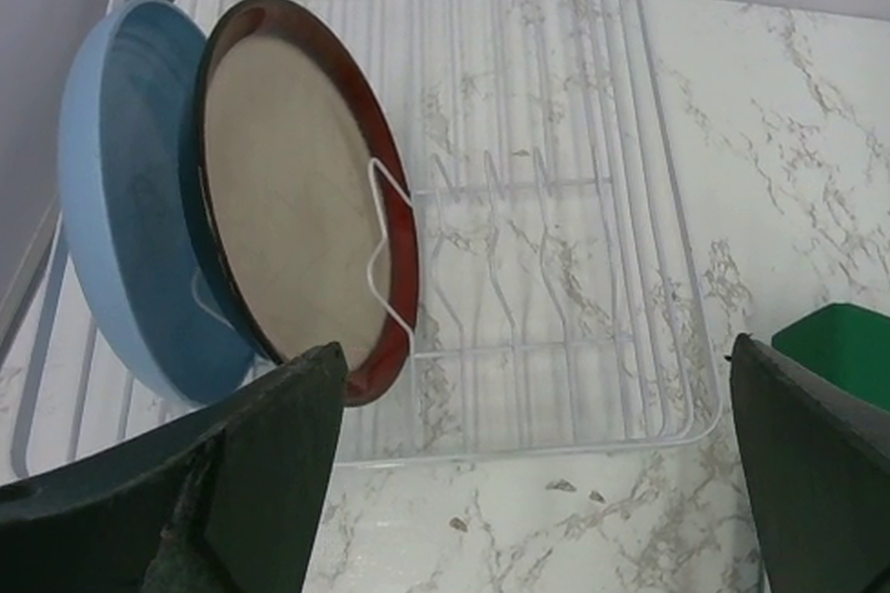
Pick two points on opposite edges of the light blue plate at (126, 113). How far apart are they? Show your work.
Physical span ≈ 16.4 cm
Edges: (116, 12), (174, 396)
Span in the image = sqrt((174 - 116)^2 + (396 - 12)^2) = 388 px
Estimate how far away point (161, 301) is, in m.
0.34
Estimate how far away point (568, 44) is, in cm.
54.6
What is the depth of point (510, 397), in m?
0.43
